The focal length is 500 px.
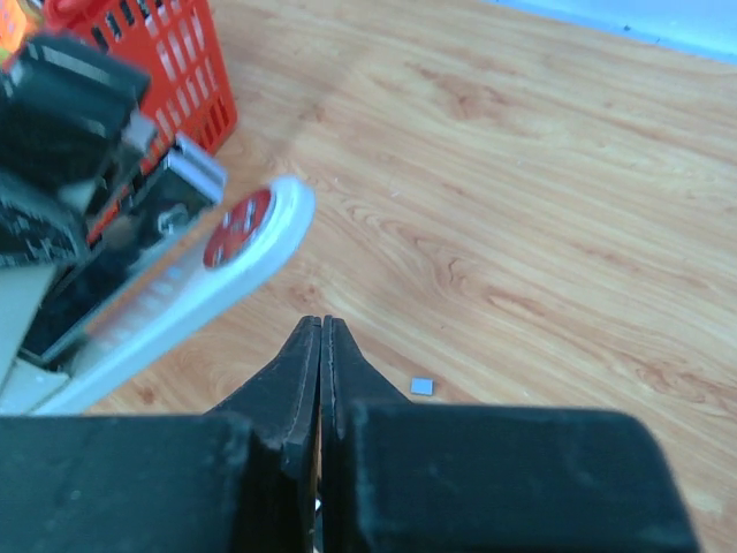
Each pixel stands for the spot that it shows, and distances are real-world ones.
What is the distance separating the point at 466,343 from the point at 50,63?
0.38 meters

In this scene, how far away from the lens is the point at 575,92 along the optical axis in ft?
1.75

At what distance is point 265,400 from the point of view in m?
0.08

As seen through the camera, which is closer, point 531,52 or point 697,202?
point 697,202

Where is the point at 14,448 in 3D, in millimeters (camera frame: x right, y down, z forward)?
(-24, 12, 31)

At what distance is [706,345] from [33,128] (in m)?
0.46

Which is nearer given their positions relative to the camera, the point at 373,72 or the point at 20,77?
the point at 20,77

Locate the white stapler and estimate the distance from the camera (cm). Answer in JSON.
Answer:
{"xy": [222, 259], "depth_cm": 12.3}

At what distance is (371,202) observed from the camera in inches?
19.69

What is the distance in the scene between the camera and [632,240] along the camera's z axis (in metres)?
0.46

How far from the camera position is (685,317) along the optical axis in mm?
420

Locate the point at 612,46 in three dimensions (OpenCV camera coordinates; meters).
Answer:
(0.262, -0.249, 0.558)

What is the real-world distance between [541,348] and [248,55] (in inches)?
19.50

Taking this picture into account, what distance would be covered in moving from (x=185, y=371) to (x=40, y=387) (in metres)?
0.30

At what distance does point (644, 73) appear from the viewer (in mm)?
537

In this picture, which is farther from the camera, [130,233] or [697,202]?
[697,202]

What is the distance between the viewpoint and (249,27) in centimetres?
64.4

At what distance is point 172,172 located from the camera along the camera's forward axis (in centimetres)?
11.1
